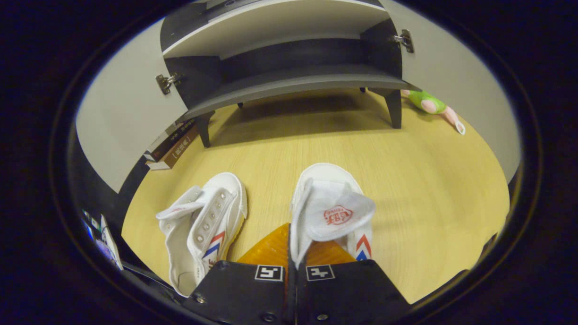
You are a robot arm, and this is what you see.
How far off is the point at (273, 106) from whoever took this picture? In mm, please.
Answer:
457 mm
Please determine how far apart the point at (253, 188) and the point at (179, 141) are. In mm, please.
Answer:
349 mm
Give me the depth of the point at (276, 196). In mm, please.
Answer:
216 mm
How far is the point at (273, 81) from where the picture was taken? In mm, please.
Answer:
260 mm
